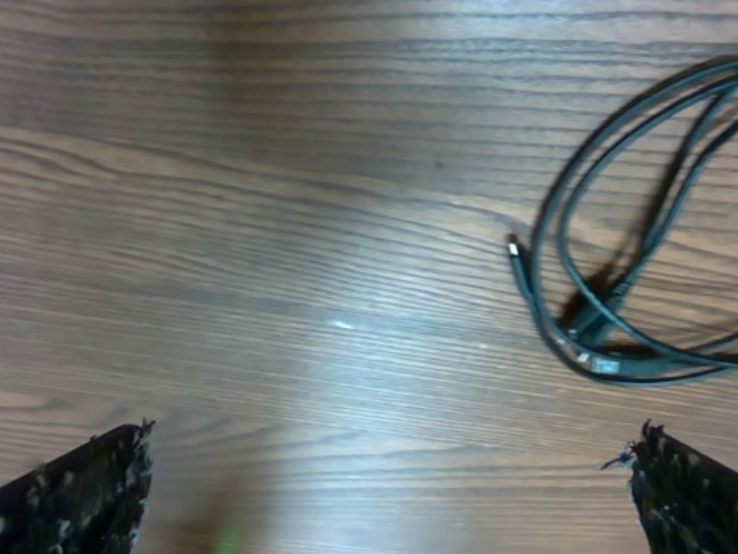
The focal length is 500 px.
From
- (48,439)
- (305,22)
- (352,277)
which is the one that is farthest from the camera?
(48,439)

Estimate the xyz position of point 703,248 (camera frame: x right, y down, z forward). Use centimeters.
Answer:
(16.9, -1.4, 24.1)

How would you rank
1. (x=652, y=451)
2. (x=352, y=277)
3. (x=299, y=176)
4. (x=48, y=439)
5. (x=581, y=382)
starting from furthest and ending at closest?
(x=48, y=439), (x=581, y=382), (x=352, y=277), (x=299, y=176), (x=652, y=451)

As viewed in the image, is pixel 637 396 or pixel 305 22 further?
pixel 637 396

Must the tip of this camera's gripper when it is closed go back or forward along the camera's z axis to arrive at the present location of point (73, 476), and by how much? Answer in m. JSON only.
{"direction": "back", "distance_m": 0.019}

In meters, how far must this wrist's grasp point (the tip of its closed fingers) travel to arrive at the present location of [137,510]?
0.048

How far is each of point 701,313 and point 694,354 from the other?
0.024 metres

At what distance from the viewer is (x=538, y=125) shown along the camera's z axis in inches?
8.48

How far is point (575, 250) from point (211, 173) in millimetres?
179

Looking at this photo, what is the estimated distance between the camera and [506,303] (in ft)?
0.861

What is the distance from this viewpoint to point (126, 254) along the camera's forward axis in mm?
256

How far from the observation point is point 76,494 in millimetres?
77

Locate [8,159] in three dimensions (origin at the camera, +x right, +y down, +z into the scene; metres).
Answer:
(-0.163, -0.053, 0.234)

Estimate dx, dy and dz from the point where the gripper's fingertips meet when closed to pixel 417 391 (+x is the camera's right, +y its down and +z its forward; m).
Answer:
(0.025, 0.034, 0.200)

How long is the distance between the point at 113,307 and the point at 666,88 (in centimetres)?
28.7

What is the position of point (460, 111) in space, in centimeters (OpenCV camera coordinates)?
(4.0, -7.2, 21.4)

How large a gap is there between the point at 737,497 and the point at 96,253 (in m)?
0.271

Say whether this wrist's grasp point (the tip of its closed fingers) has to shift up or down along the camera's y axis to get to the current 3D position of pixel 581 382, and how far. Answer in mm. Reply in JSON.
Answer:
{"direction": "down", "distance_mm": 28}

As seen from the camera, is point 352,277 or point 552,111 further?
point 352,277

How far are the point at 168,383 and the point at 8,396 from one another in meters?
0.099

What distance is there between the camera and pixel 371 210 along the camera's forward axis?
0.784 ft

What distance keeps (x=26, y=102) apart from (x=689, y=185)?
11.70 inches

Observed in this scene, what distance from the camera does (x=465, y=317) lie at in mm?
268

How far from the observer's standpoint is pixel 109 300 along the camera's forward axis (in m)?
0.271

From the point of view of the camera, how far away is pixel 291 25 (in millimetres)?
201

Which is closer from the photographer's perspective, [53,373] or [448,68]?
[448,68]

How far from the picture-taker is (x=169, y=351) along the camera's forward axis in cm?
28.7
